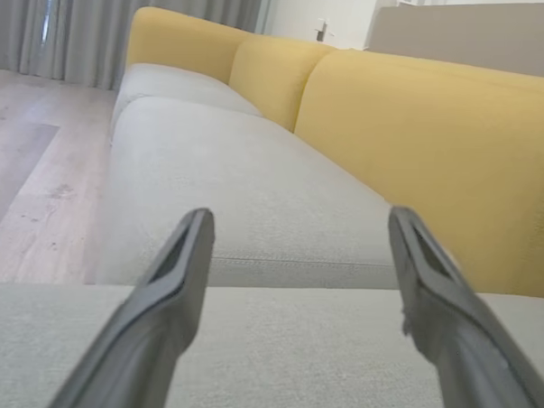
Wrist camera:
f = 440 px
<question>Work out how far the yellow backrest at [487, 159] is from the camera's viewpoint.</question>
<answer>78.6 centimetres</answer>
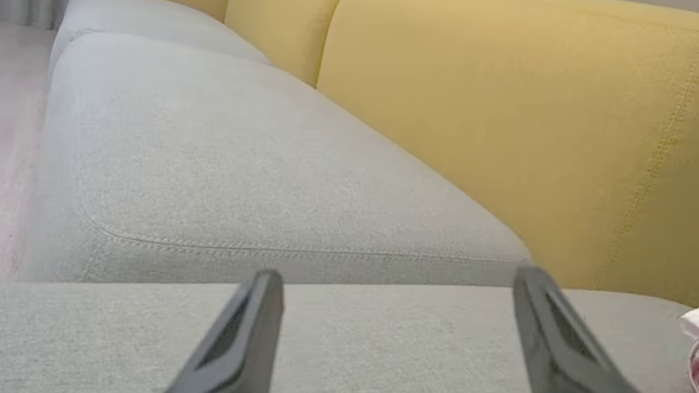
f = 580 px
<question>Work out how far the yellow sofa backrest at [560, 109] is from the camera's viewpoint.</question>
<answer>80.4 centimetres</answer>
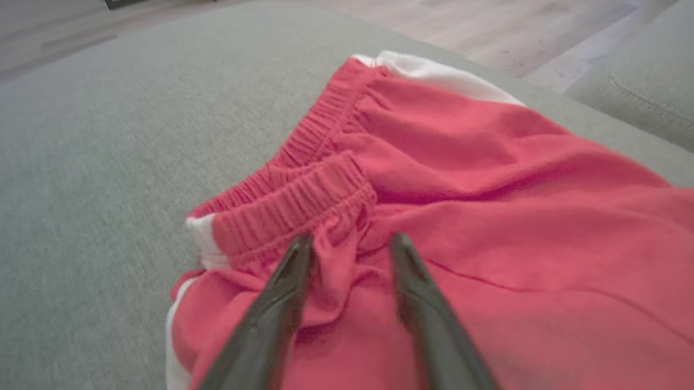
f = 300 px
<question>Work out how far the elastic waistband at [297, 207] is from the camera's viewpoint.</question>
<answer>12.3 centimetres</answer>
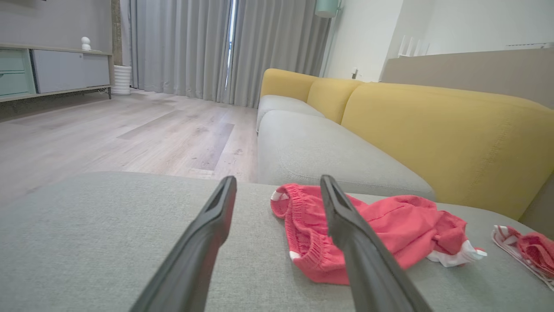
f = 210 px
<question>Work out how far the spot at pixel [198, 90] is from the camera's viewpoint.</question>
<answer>341.3 centimetres</answer>
